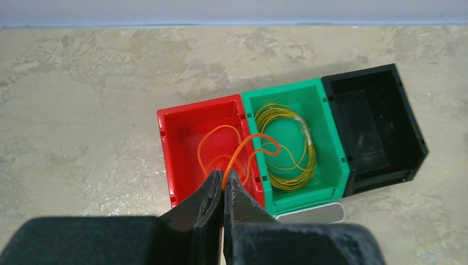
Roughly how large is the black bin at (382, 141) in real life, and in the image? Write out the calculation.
Physical size ≈ 18.0 cm
Opposite edges: (366, 69), (387, 185)
Apparent size = √((387 − 366)² + (185 − 69)²) = 118 px
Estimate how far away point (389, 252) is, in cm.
37.8
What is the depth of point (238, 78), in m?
0.427
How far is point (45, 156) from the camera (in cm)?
38.7
